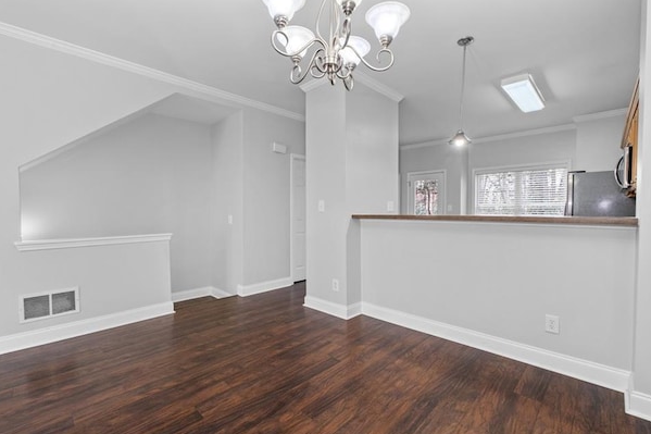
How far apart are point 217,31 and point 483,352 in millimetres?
3407

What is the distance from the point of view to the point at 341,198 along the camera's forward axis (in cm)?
341

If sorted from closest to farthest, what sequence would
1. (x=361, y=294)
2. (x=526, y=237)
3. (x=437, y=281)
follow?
(x=526, y=237) → (x=437, y=281) → (x=361, y=294)

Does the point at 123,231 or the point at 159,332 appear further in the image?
the point at 123,231

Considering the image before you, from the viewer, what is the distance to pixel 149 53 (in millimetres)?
2999

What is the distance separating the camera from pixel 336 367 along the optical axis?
2.32 m

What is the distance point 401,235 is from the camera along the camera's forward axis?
10.3 ft

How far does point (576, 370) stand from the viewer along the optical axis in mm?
2147

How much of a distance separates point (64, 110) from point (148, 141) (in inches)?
50.9

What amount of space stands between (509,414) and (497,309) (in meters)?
0.91

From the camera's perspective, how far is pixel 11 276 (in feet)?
8.76

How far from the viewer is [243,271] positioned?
4.23m

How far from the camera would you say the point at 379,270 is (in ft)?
11.0

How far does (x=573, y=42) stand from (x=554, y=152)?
11.1ft

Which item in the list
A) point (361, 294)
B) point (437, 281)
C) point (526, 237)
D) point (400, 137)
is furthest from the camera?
point (400, 137)

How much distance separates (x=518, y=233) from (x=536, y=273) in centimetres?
32

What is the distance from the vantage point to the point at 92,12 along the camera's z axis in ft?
7.90

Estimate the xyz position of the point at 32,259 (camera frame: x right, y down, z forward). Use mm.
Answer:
(-2565, 371, 2764)

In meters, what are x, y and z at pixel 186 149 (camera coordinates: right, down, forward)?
(-2.01, -0.97, 4.55)

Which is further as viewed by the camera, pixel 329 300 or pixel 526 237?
pixel 329 300

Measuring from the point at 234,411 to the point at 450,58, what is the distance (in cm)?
346

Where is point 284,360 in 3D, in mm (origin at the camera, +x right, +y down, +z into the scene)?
(-320, 1115, 2433)

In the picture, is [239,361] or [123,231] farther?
[123,231]
